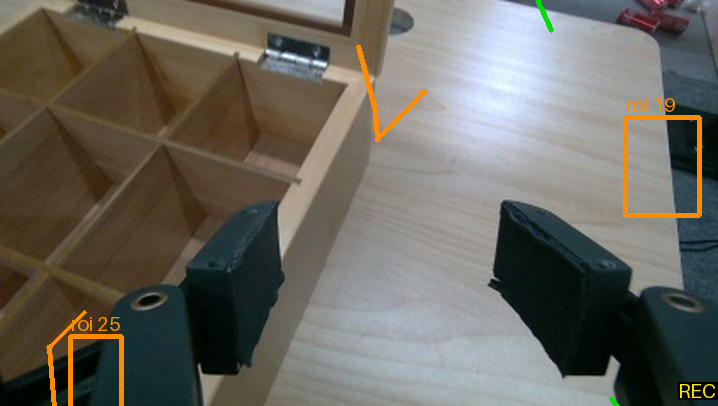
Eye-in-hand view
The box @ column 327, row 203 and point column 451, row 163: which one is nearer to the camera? The closer one is the box @ column 327, row 203.
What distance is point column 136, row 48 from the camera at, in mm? That's 222 mm.
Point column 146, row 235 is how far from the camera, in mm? About 179 mm from the camera.
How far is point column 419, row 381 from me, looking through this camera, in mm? Looks like 186 mm.
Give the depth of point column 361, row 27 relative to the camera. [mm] Depth: 191 mm.
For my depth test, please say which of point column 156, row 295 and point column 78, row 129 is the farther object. Point column 78, row 129 is more distant.
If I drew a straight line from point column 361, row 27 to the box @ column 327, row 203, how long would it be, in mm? approx 93 mm
